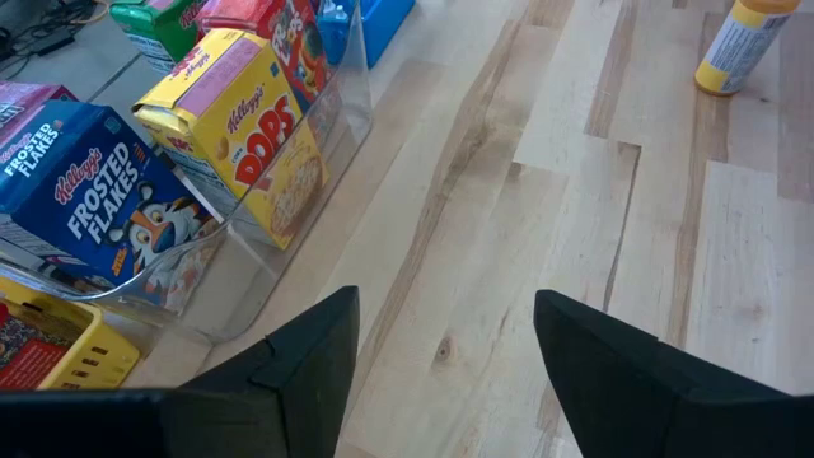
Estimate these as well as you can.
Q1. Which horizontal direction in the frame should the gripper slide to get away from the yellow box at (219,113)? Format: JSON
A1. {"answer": "right"}

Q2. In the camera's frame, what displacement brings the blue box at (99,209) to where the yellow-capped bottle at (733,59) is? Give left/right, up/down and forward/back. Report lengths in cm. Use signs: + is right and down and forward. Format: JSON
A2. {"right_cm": 40.0, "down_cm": -11.5, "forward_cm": 8.6}

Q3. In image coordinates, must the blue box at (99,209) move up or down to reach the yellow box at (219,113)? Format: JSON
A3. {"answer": "up"}

